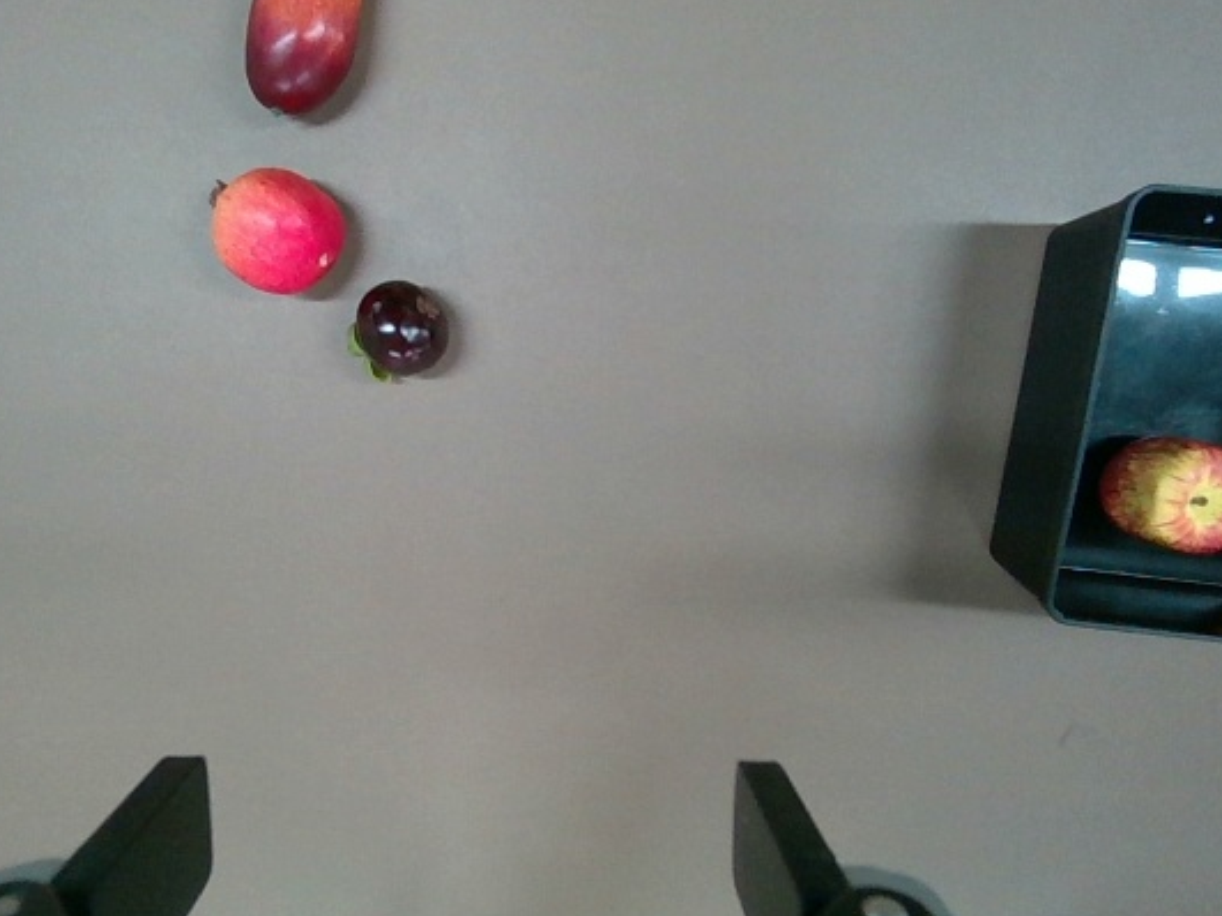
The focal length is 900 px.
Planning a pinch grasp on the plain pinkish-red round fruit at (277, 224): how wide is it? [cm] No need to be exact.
About 8 cm.
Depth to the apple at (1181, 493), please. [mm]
Approximately 522 mm.
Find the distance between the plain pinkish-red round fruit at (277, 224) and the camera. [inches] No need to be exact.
The depth is 21 in.
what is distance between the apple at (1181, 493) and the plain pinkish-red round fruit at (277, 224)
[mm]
Just about 562 mm.
